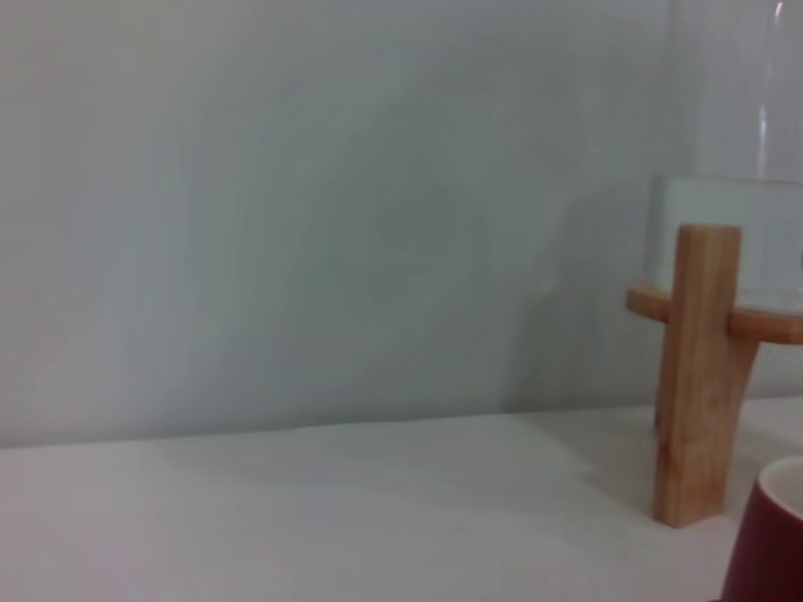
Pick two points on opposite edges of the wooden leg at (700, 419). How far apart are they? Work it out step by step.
Physical span ≈ 14.1 cm
Endpoints: (686, 524), (727, 227)
Span in the image = √((727 − 686)² + (524 − 227)²) = 300 px
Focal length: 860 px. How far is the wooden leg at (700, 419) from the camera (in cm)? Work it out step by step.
Depth = focal length × physical span / span in the image = 860 × 14.1 / 300 = 40.4 cm
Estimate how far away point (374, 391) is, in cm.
54.4
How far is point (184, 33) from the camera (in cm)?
46.8
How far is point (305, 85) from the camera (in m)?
0.497
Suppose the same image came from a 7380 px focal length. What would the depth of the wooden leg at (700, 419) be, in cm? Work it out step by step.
Depth = focal length × physical span / span in the image = 7380 × 14.1 / 300 = 346.9 cm
